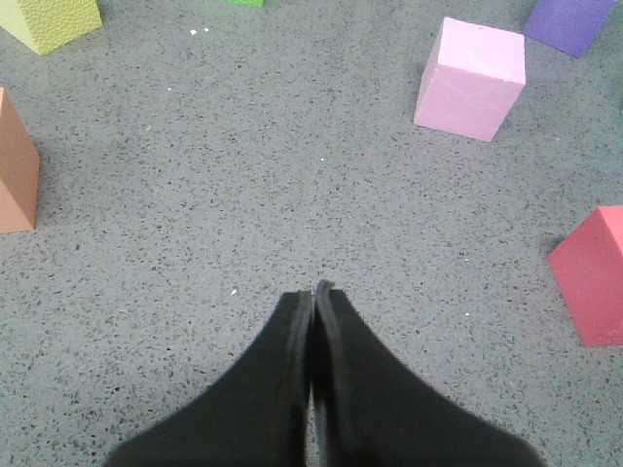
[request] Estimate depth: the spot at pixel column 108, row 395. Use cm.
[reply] 24.5 cm from the camera.
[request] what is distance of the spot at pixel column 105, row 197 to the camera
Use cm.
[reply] It's about 31.3 cm away.
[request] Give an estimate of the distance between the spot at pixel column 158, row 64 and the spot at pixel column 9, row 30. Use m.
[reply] Approximately 0.123 m.
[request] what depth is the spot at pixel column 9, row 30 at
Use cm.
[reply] Somewhere near 39.0 cm.
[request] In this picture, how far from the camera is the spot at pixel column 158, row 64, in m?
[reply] Estimated at 0.392 m.
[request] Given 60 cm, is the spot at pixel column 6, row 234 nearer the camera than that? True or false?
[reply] true
